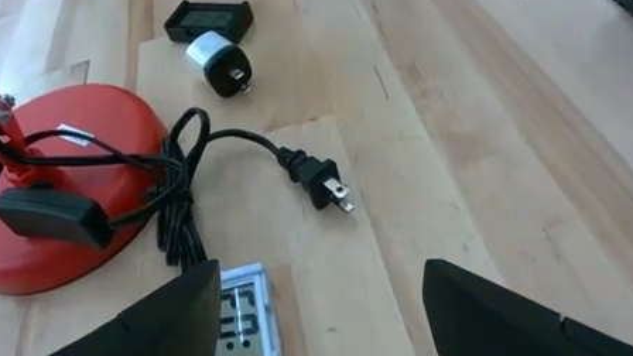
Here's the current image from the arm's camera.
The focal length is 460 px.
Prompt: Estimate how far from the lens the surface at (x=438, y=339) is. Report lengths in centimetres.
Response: I'd say 9.8 cm.

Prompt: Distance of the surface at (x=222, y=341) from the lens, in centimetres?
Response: Somewhere near 18.9 cm.

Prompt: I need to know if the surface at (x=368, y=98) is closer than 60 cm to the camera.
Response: Yes

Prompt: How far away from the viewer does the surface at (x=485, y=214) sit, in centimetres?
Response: Its depth is about 22.1 cm.

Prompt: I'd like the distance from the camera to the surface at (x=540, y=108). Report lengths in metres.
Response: I'd estimate 0.256 m.

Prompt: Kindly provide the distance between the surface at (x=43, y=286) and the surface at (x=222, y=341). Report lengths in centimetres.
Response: Best guess: 11.4 cm.

